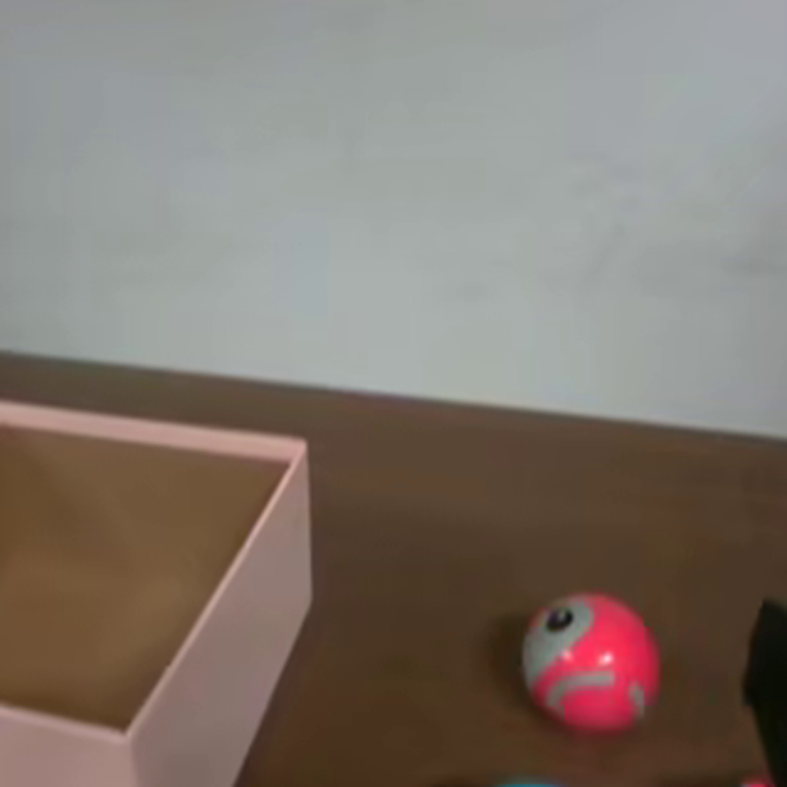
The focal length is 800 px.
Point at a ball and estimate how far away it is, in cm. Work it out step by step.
Position in the image: (588, 659)
Edges: (590, 595), (590, 729)
Size in the image = 729 - 595 = 134 px
True size: about 5.6 cm
Distance = focal length * true size / size in the image = 800 * 5.6 / 134 = 33.4 cm
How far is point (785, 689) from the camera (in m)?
0.084
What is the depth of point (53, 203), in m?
0.707
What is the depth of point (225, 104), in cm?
62.9
